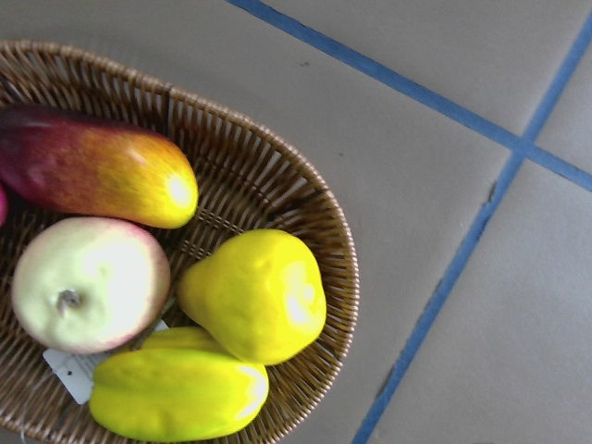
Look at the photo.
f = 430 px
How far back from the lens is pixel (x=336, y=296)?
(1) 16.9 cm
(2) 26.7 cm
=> (2) 26.7 cm
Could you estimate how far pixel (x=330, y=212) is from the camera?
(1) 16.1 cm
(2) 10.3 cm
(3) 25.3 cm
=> (3) 25.3 cm
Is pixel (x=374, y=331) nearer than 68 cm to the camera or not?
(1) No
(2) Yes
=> (2) Yes
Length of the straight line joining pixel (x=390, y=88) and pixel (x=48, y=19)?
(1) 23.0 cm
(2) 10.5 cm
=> (1) 23.0 cm
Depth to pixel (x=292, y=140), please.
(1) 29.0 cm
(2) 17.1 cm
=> (1) 29.0 cm
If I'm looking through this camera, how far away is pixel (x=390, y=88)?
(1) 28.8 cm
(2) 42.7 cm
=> (1) 28.8 cm
